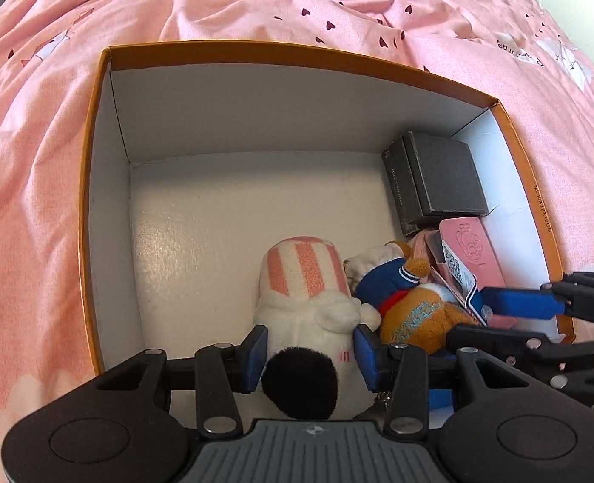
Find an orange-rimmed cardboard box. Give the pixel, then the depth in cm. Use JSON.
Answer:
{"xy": [96, 185], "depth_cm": 11.8}

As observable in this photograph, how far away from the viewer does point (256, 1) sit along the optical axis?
0.950 ft

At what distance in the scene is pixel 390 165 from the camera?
27.0 cm

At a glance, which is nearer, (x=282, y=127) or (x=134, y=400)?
(x=134, y=400)

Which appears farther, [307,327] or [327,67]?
[327,67]

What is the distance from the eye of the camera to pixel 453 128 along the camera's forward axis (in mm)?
257

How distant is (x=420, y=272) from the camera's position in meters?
0.19

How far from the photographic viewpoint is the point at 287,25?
0.893 ft

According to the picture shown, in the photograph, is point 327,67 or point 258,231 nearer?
point 327,67

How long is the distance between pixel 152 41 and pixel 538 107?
38.7cm

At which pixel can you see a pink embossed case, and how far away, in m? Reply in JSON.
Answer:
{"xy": [470, 245], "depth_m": 0.228}

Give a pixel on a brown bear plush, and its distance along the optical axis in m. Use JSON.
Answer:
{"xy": [419, 317], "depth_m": 0.172}

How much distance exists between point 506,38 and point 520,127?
1.224 feet

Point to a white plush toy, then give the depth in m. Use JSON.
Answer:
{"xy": [309, 313], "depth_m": 0.144}

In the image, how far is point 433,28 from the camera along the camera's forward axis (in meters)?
0.33

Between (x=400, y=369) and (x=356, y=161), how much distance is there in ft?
0.74

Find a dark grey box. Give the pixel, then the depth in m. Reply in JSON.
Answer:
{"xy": [441, 181], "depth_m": 0.234}

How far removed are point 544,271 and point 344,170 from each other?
0.19 meters

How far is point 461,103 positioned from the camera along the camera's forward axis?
21.9 centimetres

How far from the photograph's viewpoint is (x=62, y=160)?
16.3 centimetres

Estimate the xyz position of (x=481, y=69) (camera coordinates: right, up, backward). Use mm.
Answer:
(191, 185, -256)

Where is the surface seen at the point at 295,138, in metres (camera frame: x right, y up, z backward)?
(-0.002, 0.082, -0.242)
